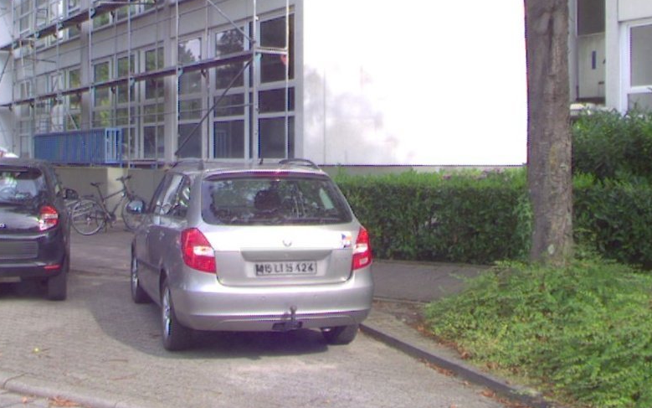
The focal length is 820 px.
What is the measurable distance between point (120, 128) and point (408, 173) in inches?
430

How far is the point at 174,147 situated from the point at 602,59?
398 inches

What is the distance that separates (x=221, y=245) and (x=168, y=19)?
1460cm

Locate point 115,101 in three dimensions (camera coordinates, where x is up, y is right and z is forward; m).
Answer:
(2.74, -5.91, 22.42)

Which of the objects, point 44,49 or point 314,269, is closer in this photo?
point 314,269

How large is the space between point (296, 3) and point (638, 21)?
7.43 meters

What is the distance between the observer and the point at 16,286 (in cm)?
983

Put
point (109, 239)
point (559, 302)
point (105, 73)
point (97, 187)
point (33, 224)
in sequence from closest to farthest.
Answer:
point (559, 302)
point (33, 224)
point (109, 239)
point (97, 187)
point (105, 73)

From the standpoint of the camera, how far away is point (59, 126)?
83.4 feet

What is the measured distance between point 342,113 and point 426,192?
3.97 metres

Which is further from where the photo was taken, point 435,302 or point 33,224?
point 435,302

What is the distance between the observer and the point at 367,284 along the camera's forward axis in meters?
6.39

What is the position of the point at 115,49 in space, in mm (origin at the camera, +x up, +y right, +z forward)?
(4134, -5890, 22261)

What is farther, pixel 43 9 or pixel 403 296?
pixel 43 9

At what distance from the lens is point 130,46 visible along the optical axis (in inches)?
846

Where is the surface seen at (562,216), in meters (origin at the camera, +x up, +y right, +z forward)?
(-0.09, 1.92, 7.08)

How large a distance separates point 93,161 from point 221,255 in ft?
47.7

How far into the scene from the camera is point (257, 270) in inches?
240

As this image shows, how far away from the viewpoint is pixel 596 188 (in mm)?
11182

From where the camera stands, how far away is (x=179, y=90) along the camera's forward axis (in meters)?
19.5

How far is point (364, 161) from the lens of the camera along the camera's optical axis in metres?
16.2

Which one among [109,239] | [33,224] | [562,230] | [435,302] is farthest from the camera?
[109,239]

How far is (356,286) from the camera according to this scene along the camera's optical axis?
247 inches
